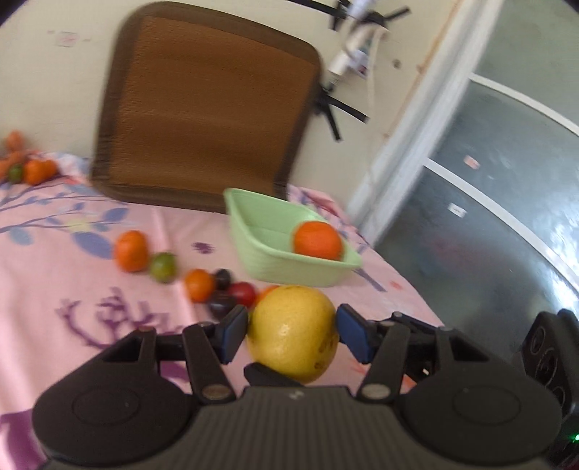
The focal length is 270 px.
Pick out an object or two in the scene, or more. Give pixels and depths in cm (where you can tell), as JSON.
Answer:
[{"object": "pink floral cloth", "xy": [54, 253]}, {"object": "grapefruit", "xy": [294, 334], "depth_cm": 12.6}, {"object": "light green basket", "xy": [282, 260], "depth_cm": 29.2}, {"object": "small orange fruit", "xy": [199, 285], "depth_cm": 23.4}, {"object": "brown woven mat", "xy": [210, 105], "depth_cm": 39.0}, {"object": "green fruit", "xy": [163, 266], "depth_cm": 23.1}]

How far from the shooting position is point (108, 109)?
1.003 feet

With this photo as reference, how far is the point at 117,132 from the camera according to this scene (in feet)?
1.104

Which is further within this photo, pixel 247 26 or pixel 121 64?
pixel 247 26

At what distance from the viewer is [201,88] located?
0.365 metres

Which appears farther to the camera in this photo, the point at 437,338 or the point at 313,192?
the point at 313,192

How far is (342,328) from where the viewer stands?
0.133 m

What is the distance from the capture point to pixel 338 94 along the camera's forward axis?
1.677 feet

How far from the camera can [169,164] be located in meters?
0.413

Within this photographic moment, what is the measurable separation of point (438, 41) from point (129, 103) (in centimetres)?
76.5

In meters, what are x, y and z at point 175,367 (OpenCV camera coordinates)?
(-0.090, 0.089, 0.174)

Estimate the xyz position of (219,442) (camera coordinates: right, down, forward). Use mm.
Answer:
(-15, 38, 42)

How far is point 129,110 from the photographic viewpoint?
0.326 meters

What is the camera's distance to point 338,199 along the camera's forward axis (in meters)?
0.721

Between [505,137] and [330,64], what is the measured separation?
423 millimetres

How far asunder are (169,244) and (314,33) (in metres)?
0.458

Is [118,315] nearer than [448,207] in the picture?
Yes

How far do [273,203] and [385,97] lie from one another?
0.422 m
